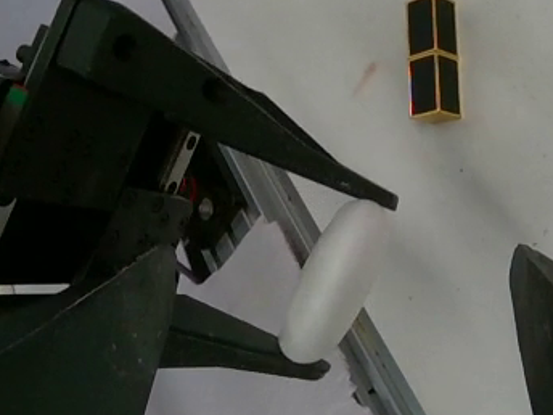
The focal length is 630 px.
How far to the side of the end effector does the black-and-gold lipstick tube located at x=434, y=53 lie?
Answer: 4.3 cm to the right
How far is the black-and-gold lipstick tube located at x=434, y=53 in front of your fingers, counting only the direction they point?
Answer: 21.4 cm
